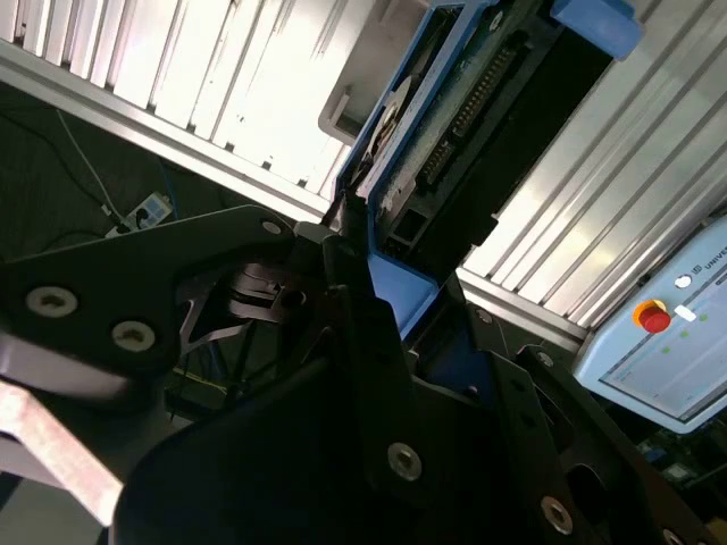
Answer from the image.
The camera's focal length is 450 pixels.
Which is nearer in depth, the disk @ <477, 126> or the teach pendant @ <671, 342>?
the disk
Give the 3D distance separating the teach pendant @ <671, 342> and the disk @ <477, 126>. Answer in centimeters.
56.6 centimeters
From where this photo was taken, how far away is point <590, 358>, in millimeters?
549 millimeters
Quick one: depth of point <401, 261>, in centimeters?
12.2 centimeters
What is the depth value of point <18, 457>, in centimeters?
6.6 centimeters
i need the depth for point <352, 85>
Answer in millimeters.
416 millimeters
